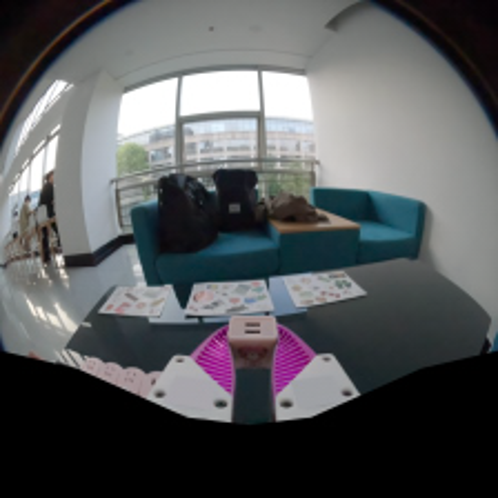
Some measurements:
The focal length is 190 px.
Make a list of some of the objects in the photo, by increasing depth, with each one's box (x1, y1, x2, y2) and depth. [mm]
white sticker sheet: [100, 285, 171, 318], 461 mm
white sticker sheet: [185, 280, 273, 316], 493 mm
white sticker sheet: [285, 271, 367, 307], 505 mm
black backpack: [158, 173, 218, 253], 851 mm
teal sofa: [131, 200, 278, 287], 893 mm
wooden side table: [267, 209, 360, 273], 914 mm
brown bag: [265, 191, 327, 222], 972 mm
teal sofa: [311, 187, 425, 265], 1215 mm
black backpack: [213, 169, 258, 231], 1241 mm

